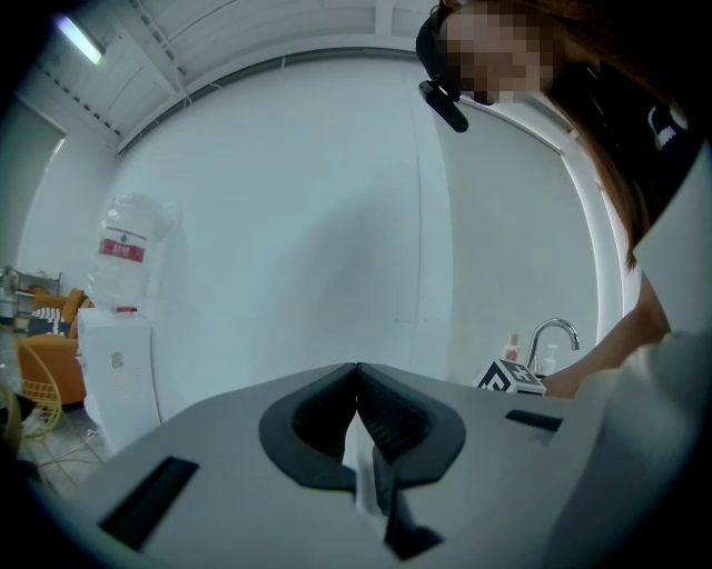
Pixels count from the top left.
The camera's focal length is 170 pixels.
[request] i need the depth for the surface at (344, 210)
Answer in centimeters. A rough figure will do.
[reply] Close to 49 cm.
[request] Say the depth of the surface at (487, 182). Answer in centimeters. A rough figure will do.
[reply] I'd estimate 54 cm.
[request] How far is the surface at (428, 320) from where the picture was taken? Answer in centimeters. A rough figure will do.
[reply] Its depth is about 47 cm.
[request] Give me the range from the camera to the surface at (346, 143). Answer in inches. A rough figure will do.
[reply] Looks like 21 in.
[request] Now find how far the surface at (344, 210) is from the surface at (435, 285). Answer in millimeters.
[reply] 356 mm
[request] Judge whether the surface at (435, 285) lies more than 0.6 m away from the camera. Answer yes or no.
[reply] No.
